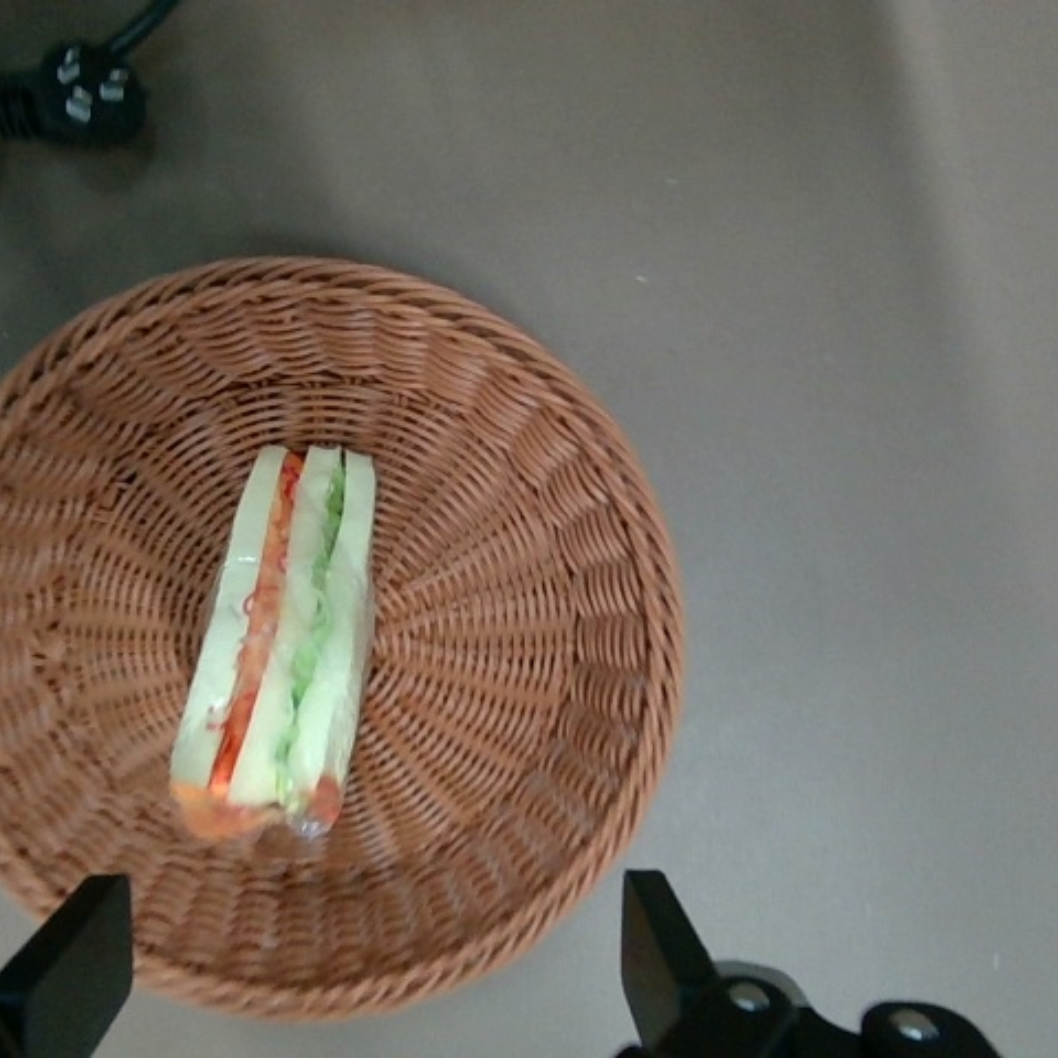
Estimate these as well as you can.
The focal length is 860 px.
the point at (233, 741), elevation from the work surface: 4.1 inches
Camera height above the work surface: 14.7 inches
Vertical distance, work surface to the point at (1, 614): 1.8 inches
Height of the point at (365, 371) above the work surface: 0.9 inches
